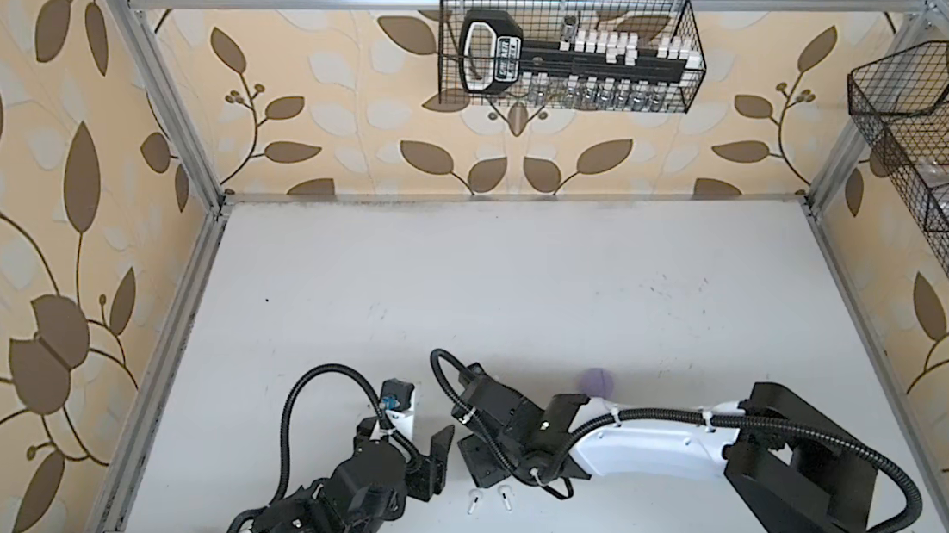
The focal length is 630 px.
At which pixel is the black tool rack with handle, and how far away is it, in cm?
(495, 54), 84.7 cm
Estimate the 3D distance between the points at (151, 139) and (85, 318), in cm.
33.7
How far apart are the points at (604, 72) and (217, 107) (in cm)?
67.7
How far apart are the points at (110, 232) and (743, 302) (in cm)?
100.8
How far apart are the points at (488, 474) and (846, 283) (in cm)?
78.8
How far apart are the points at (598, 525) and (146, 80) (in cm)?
97.2
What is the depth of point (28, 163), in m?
0.79
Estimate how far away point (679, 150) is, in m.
1.17
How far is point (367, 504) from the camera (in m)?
0.62
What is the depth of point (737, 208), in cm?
122.6
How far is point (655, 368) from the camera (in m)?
0.99
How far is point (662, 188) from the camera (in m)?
1.24
